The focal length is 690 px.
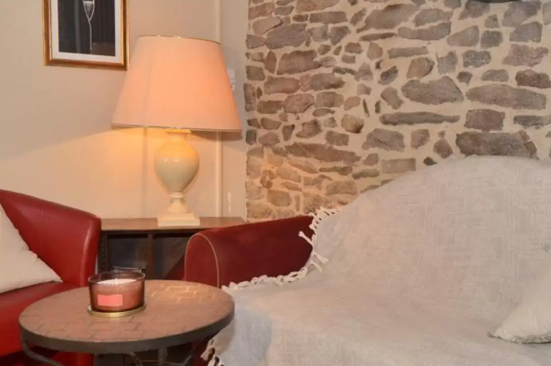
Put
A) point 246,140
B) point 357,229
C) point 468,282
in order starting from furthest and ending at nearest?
point 246,140 → point 357,229 → point 468,282

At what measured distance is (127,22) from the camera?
3569mm

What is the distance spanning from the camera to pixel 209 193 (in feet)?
12.9

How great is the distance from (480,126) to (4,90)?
2137mm

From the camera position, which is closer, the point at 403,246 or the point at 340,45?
the point at 403,246

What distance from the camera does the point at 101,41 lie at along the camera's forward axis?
3.52 meters

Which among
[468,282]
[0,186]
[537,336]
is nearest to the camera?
[537,336]

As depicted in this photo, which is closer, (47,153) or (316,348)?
(316,348)

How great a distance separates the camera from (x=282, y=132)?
3.79 meters

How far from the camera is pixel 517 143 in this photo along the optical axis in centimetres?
268

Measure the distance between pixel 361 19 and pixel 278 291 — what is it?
149 cm

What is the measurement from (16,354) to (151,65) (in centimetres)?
136

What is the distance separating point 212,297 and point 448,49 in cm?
158

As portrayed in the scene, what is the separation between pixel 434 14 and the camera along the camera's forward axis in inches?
117

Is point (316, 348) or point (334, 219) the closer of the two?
point (316, 348)

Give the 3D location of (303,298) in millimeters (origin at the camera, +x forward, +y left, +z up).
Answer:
(2390, -101, -401)

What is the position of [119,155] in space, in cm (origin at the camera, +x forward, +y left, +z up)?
(364, 78, 14)

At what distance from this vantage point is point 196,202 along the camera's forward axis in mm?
3882

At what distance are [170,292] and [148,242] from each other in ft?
3.77

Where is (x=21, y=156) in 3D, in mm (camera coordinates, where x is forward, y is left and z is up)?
(3368, 1164, 123)

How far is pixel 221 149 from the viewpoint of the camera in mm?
3922

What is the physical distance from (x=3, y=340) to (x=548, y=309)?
67.6 inches

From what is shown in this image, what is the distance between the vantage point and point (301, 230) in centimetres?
287
